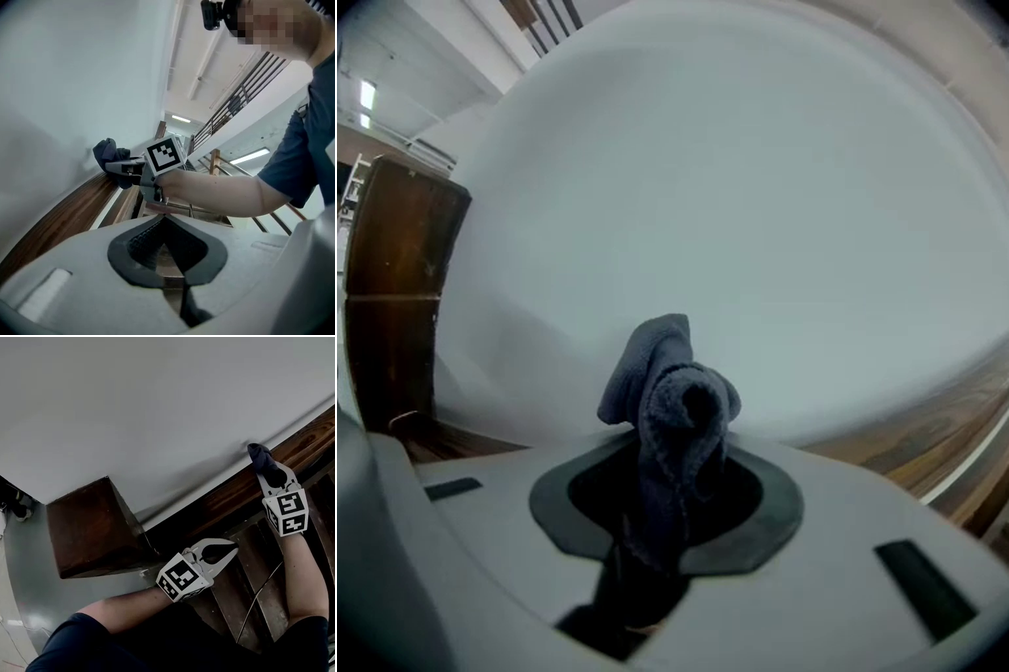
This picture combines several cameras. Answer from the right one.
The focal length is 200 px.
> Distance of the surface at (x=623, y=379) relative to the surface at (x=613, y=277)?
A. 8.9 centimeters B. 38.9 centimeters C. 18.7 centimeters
A. 8.9 centimeters
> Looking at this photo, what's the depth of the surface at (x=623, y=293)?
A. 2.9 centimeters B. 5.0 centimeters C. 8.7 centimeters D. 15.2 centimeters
D. 15.2 centimeters
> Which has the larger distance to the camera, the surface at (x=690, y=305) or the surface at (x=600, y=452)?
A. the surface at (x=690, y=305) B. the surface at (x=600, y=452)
A. the surface at (x=690, y=305)
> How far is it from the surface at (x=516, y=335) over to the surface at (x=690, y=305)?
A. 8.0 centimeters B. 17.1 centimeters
B. 17.1 centimeters
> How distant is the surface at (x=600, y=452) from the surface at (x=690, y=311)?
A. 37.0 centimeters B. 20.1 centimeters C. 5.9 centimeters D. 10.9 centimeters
D. 10.9 centimeters
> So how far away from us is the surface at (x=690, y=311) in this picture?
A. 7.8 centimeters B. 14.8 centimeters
B. 14.8 centimeters
